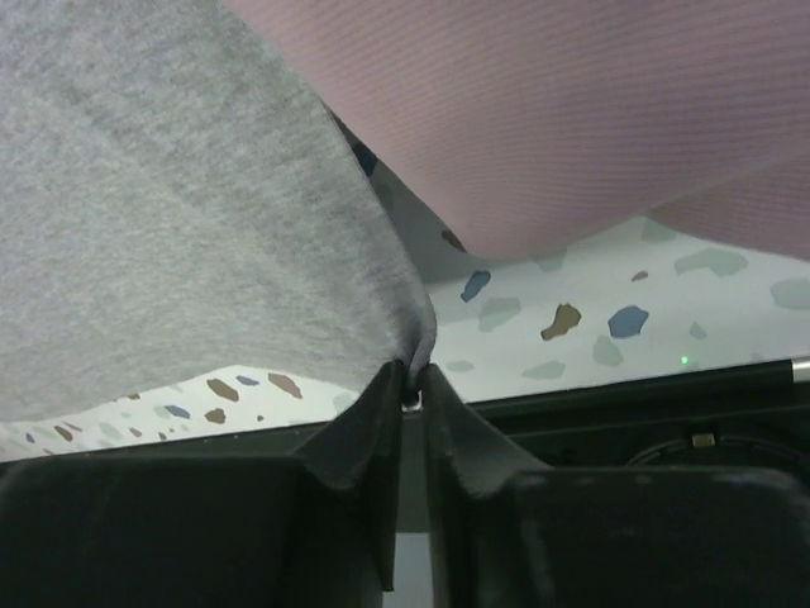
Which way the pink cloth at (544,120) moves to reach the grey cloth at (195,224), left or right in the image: left.
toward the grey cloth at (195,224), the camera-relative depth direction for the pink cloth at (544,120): farther
